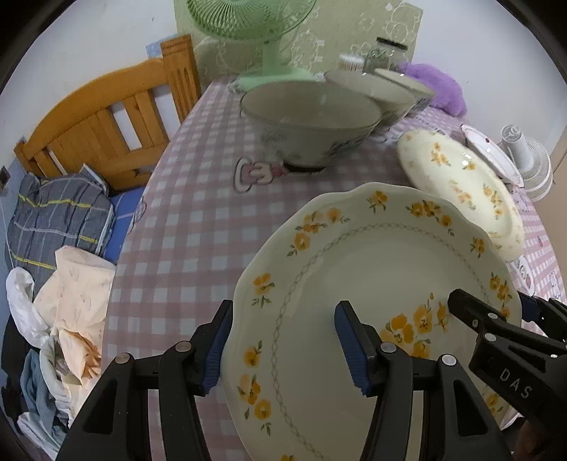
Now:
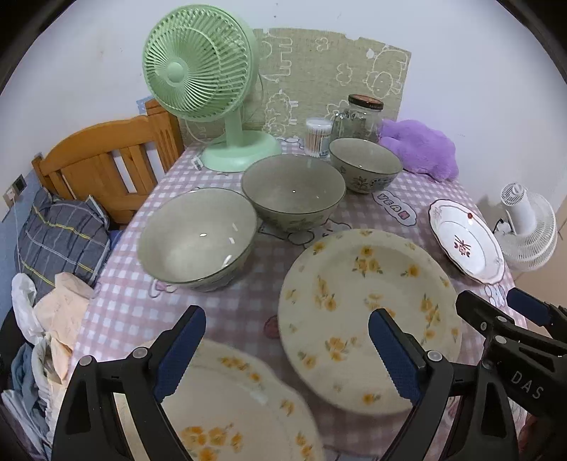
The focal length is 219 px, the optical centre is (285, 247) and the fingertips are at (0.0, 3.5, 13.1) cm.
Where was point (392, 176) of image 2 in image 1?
[424, 102]
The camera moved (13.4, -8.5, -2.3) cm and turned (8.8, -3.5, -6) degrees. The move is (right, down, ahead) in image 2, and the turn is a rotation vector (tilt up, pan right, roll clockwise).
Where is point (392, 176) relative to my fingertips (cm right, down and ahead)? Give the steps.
In image 1: (424, 102)
Lens distortion: too large to triangulate
Depth ≈ 28.3 cm
Right of the camera ≈ 15.7 cm
Down from the camera ≈ -10.6 cm
Offset = (right, down, depth) − fingertips = (15.7, -10.6, 28.3) − (0.0, 3.5, 13.1) = (15.7, -14.1, 15.2) cm
Between the fingers? no
